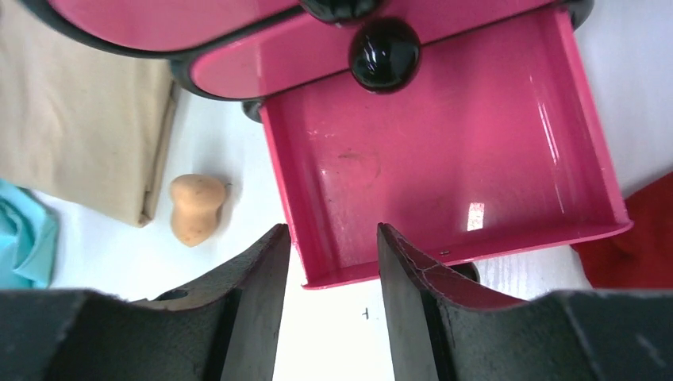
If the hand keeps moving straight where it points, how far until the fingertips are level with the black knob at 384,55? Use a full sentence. The approach-axis offset between the TCP and the black knob at 384,55 is 1.8 inches.
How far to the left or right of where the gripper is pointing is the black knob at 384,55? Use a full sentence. I need to move sideways to line up with the black knob at 384,55, and the move is 0.8 inches right.
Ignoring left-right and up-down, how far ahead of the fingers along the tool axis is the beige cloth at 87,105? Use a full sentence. Along the tool axis, the beige cloth at 87,105 sits beyond the tool tip by 6.5 inches.
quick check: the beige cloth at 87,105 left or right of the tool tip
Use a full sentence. Relative to my fingers, the beige cloth at 87,105 is on my left.
